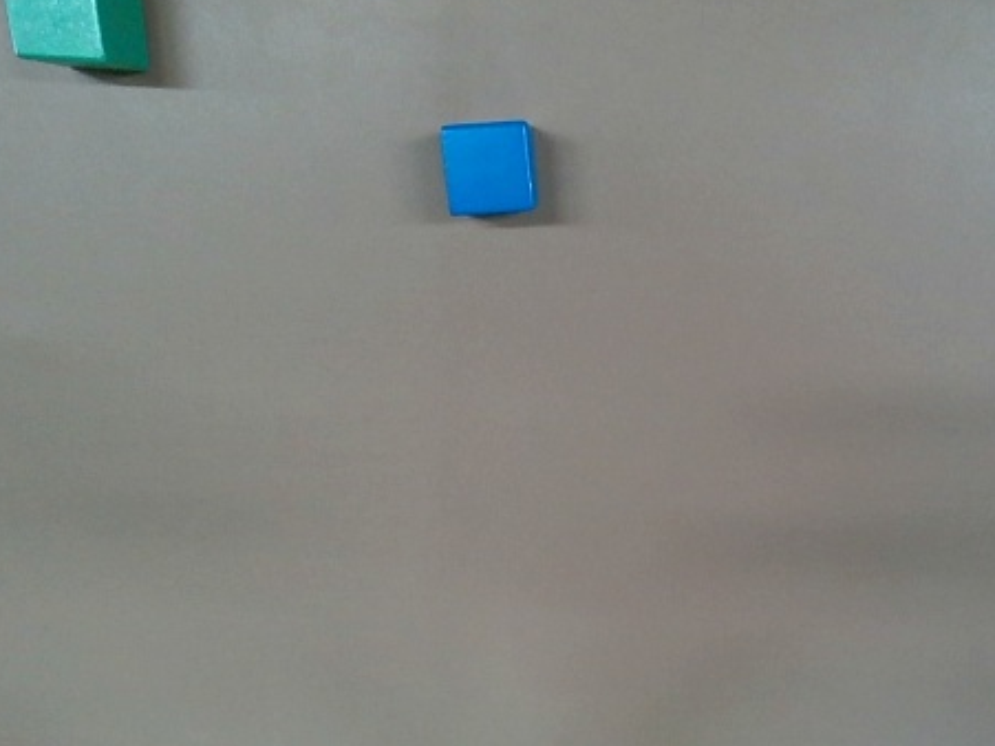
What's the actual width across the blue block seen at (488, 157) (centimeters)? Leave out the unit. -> 5.3
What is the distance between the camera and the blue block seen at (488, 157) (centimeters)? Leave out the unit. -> 48.9
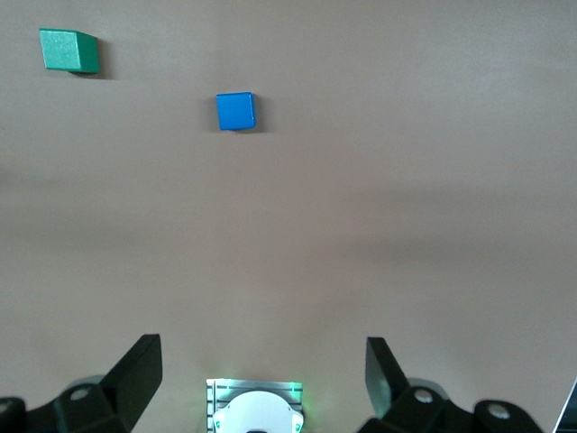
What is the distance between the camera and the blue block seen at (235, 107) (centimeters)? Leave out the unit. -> 49.6
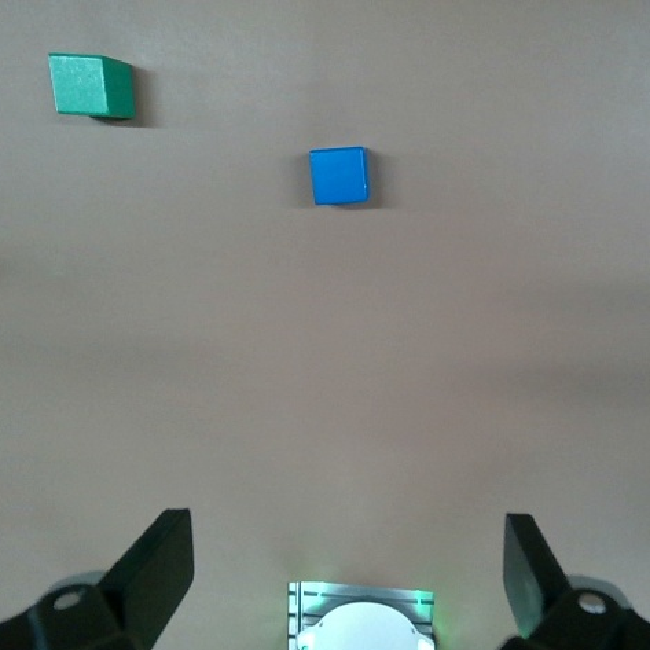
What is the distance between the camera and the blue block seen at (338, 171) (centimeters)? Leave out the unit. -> 49.2
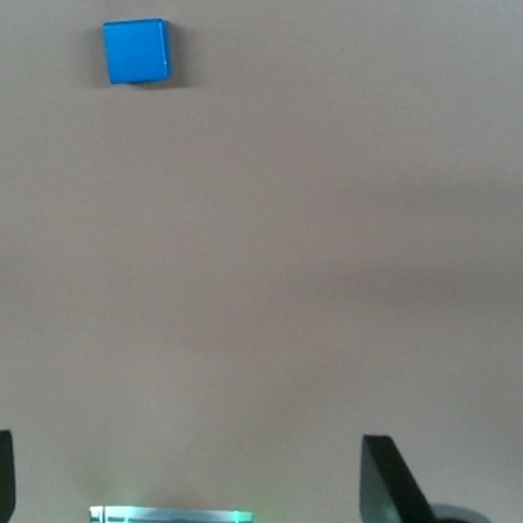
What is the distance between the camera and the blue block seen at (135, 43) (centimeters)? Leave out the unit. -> 49.2
